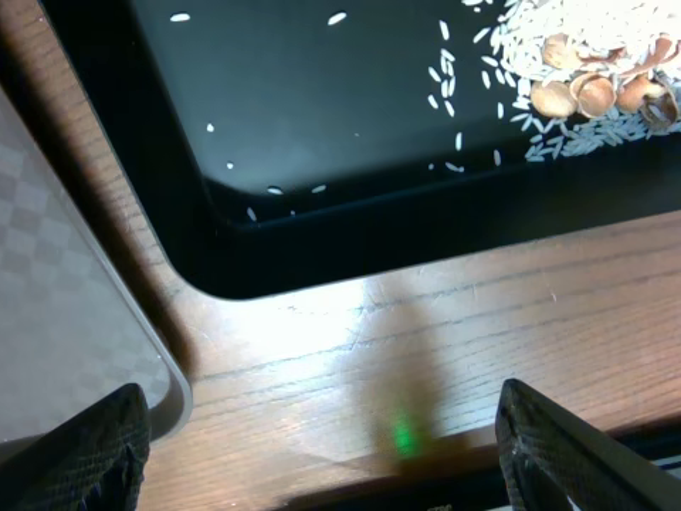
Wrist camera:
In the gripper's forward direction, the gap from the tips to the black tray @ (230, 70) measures 11.1 centimetres.
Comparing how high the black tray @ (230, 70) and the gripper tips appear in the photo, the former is higher.
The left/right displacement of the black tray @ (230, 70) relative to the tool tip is 3.1 centimetres to the left.
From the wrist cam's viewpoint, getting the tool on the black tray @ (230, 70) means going up.
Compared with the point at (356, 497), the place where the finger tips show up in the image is higher.
